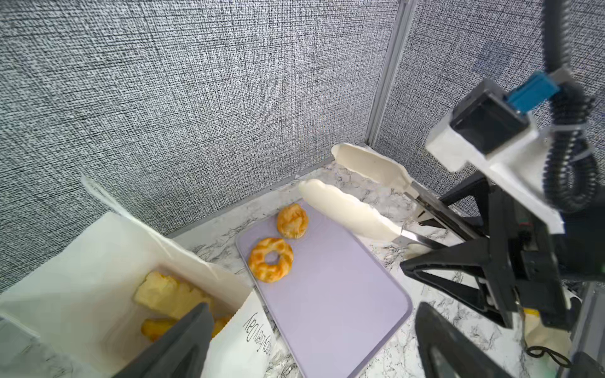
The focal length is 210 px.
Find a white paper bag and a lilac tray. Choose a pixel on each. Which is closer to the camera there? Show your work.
White paper bag: at (72, 303), depth ≈ 24.5 cm
Lilac tray: at (339, 306), depth ≈ 45.3 cm
Depths: 24.5 < 45.3
Answer: white paper bag
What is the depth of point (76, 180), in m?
0.392
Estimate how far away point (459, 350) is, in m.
0.063
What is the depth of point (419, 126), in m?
0.730
